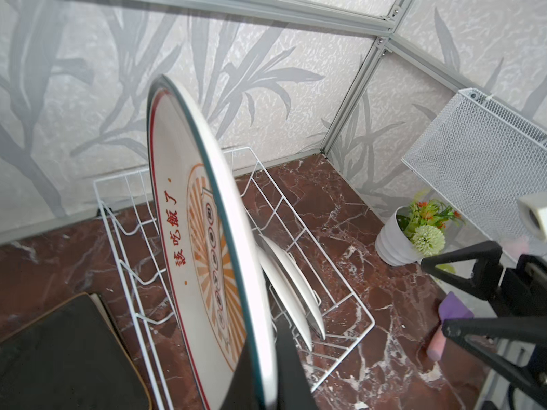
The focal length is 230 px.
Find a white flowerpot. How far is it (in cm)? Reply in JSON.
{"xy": [396, 249], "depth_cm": 58.6}
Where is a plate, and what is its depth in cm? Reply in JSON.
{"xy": [209, 246], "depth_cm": 15.5}
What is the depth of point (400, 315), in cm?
55.9
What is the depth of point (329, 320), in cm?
50.2
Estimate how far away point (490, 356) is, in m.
0.19
